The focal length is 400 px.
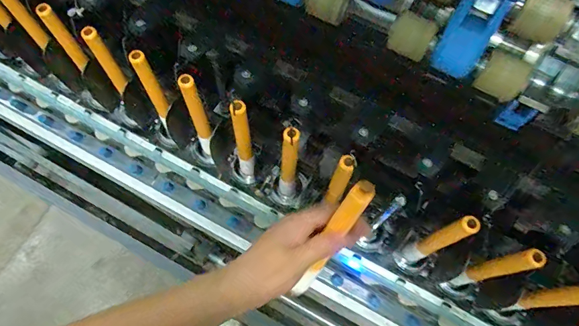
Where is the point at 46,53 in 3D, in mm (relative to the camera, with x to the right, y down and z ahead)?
(-359, -161, 584)

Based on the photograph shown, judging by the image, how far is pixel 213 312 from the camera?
14.21 inches

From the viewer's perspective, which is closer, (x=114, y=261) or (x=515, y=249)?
(x=515, y=249)

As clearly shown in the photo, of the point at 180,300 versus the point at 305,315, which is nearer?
the point at 180,300

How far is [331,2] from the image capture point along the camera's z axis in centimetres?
30.1

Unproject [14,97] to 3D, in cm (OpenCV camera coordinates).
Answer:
(-55.0, -13.1, 79.1)

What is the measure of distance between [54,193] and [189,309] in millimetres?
1197

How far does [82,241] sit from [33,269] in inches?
6.54

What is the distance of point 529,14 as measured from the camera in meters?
0.252

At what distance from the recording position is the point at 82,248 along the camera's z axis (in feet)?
4.437

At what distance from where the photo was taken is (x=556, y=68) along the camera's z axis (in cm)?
28.2

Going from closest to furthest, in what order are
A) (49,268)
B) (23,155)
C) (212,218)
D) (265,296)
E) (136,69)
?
(265,296) < (136,69) < (212,218) < (23,155) < (49,268)

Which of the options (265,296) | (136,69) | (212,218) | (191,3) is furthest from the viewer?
(212,218)

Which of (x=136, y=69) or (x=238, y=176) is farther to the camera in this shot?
(x=238, y=176)

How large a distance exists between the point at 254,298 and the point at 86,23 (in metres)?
0.372

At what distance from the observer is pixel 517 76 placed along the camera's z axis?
0.295 meters

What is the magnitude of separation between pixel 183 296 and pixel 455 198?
0.307 m

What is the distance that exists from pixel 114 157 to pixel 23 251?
80.4 centimetres

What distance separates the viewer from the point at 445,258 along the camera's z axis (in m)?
0.559

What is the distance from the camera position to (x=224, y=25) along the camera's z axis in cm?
44.8

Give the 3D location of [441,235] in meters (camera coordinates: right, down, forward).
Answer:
(0.178, 0.085, 0.464)

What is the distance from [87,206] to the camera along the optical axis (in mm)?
1341

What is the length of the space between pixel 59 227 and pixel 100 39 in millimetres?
1048
